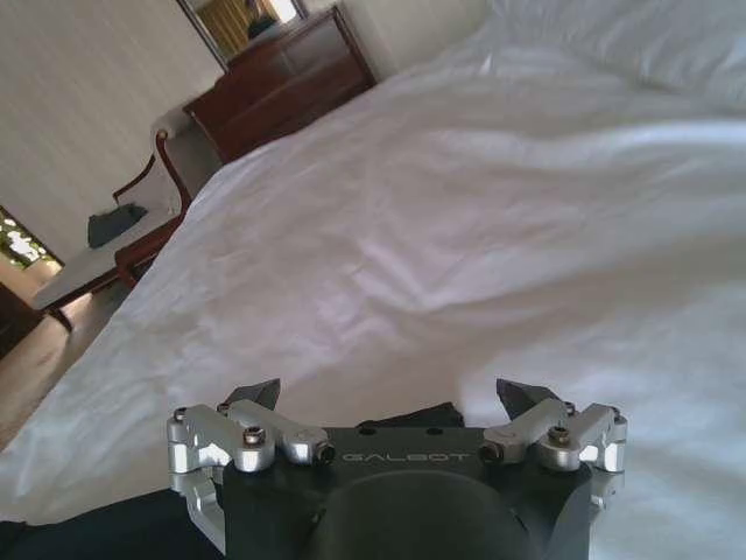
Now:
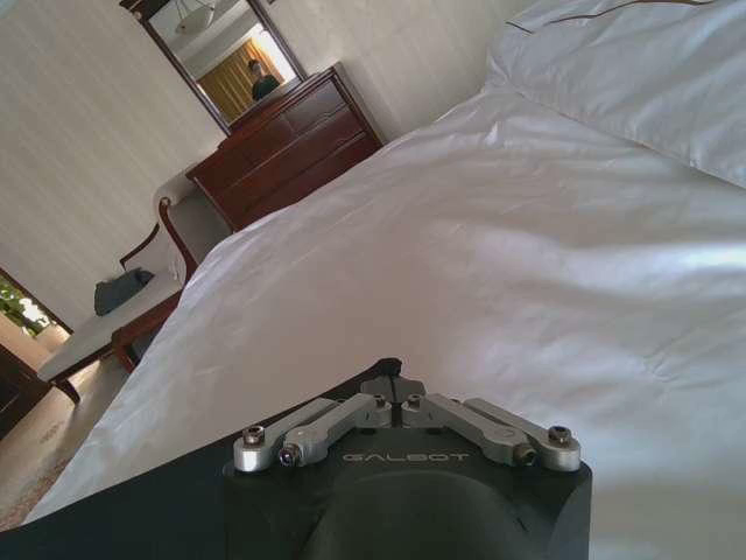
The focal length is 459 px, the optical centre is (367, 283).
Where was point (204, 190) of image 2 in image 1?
[201, 125]
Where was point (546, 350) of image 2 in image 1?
[509, 210]
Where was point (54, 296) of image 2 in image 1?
[45, 228]
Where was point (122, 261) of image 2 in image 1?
[116, 196]
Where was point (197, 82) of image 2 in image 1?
[197, 15]
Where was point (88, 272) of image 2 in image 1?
[80, 205]
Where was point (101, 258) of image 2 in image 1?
[94, 191]
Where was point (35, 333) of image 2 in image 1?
[24, 266]
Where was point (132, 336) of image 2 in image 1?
[135, 255]
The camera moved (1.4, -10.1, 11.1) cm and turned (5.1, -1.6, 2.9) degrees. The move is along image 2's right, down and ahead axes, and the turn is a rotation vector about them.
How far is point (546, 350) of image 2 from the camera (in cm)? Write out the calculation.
In image 1: (509, 210)
Lens distortion: small
Without the rotation = (509, 210) rotated by (-5.1, 1.6, -2.9) degrees = (519, 244)
Disparity in y = 244 - 350 = -106 px
Pixels from centre = 244 - 283 = -39 px
Depth = (focal length · move down - pixels from centre · move ahead) / disparity = (459 · (-10.1) - (-39) · 11.1) / (-106) = (-4635.9 - (-432.9)) / (-106) = -4203 / (-106) = 39.7 cm
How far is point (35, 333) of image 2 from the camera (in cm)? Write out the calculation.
In image 1: (24, 266)
Lens distortion: small
Without the rotation = (24, 266) rotated by (-5.1, 1.6, -2.9) degrees = (43, 324)
Disparity in y = 324 - 333 = -9 px, too small to triangulate
Depth ≈ 460.3 cm
